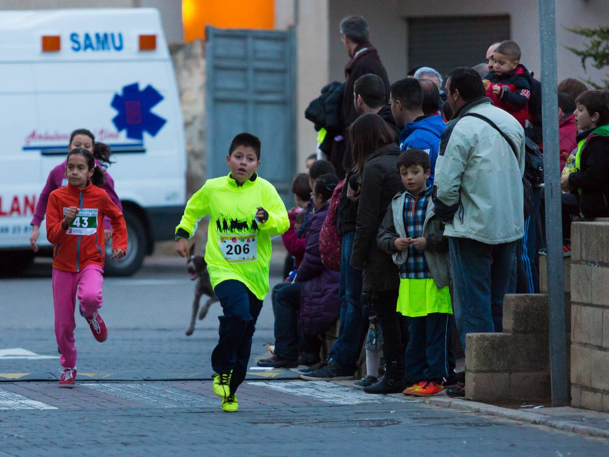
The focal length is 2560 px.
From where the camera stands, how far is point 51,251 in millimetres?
35704

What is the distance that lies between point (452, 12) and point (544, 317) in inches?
1005

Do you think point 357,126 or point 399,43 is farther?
point 399,43

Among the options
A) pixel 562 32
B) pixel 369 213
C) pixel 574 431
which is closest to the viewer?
pixel 574 431

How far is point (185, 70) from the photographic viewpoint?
43009 mm

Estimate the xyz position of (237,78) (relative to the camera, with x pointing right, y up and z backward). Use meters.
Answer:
(-1.15, 2.55, -43.72)

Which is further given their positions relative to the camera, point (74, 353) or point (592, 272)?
point (74, 353)

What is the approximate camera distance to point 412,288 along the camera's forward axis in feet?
51.6

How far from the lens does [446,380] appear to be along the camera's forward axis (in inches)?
637

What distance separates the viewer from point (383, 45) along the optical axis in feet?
136

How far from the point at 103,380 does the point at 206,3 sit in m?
27.5

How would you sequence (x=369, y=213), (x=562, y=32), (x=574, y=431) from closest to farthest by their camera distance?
(x=574, y=431) → (x=369, y=213) → (x=562, y=32)

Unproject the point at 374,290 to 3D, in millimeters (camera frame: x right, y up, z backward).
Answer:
(435, -385, -15990)

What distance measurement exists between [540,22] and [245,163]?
1.98 m

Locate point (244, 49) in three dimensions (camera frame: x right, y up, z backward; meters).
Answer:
(-1.02, 3.05, -43.50)

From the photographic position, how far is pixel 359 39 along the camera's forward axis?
71.4 ft

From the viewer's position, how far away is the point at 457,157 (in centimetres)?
1495

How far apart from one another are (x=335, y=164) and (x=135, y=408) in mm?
7359

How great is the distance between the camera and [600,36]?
30.2 metres

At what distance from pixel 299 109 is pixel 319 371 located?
86.4ft

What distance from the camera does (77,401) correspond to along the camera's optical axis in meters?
15.5

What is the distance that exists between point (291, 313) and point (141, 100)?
588 inches
